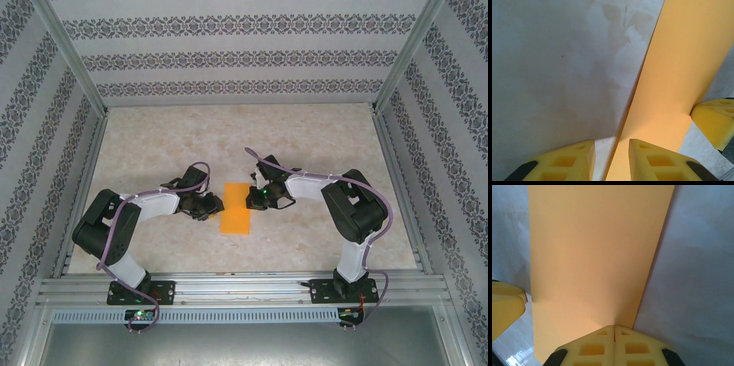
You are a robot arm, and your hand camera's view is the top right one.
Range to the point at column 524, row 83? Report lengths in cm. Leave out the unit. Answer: 5.8
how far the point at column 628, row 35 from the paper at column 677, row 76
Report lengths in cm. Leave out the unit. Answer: 5.8
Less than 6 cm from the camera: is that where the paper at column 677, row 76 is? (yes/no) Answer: No.
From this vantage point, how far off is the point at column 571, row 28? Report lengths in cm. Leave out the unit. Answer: 6.0
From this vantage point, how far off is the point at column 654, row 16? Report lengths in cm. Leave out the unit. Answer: 8.0
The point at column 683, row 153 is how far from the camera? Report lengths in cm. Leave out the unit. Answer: 18.2
